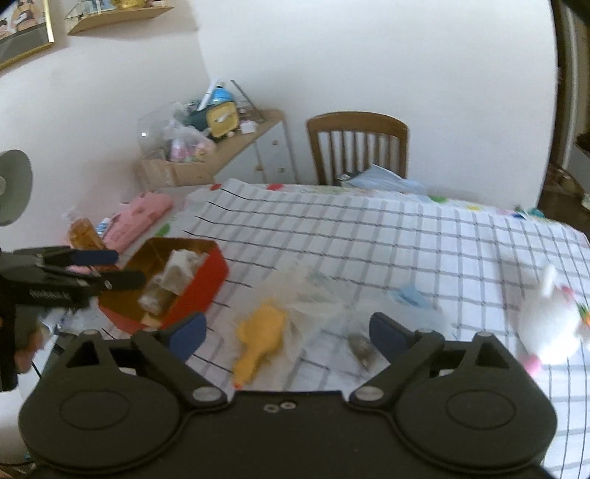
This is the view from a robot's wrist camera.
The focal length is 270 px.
Query: Which one is closer up, the spot at x=359, y=141 or the spot at x=215, y=198?
[A] the spot at x=215, y=198
[B] the spot at x=359, y=141
Result: [A] the spot at x=215, y=198
Query: Estimate the camera's range to the spot at x=245, y=384.
[A] 497 mm
[B] 305 mm
Result: [B] 305 mm
Query: For my depth test, please say which of the spot at x=106, y=59 and the spot at x=142, y=95 is the farther object.
[A] the spot at x=106, y=59
[B] the spot at x=142, y=95
Result: [B] the spot at x=142, y=95
Query: Out of the spot at x=230, y=304 and the spot at x=153, y=151, which is closer in?
[A] the spot at x=230, y=304
[B] the spot at x=153, y=151
Result: [A] the spot at x=230, y=304
